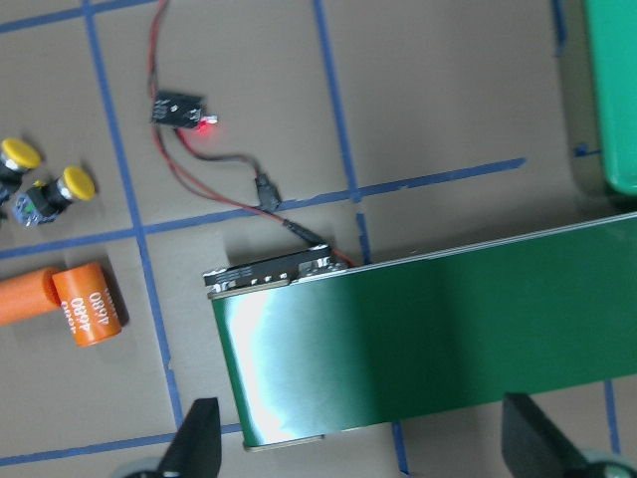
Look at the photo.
How far must I push the gripper forward so the fingertips line up with the yellow button at pixel x=78, y=181, in metres? Answer in JSON.
Answer:
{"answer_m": 0.33}
Tell me the up/down offset of the yellow button at pixel x=78, y=181 relative to the end effector's line of sight in the wrist image. [metres] Answer in JSON. Positive means up.
Answer:
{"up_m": 0.08}
Is the separation between the orange cylinder at pixel x=83, y=289 and the tool tip below 0.2 m? Answer in JSON.
Answer:
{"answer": false}
